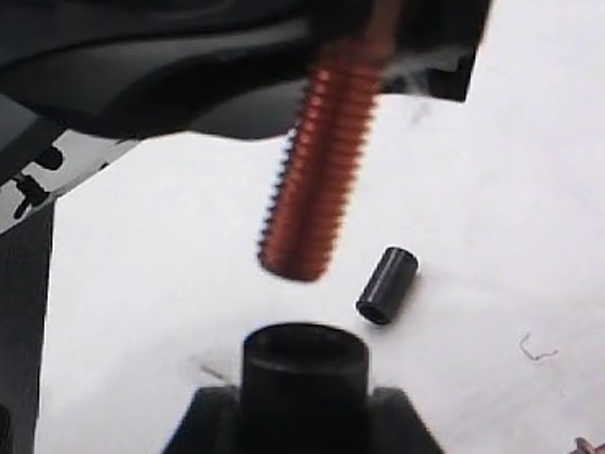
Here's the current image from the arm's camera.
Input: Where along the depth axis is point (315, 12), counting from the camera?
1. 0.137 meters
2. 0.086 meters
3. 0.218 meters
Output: 2.
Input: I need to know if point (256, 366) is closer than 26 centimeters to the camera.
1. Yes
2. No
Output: 1.
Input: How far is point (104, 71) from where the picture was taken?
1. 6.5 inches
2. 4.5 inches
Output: 2.
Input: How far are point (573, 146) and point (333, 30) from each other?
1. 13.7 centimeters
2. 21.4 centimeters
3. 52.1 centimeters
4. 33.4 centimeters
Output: 4.
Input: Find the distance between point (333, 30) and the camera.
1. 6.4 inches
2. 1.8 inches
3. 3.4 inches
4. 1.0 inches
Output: 3.
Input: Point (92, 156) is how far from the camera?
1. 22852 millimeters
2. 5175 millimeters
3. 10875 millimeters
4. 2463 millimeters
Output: 4.
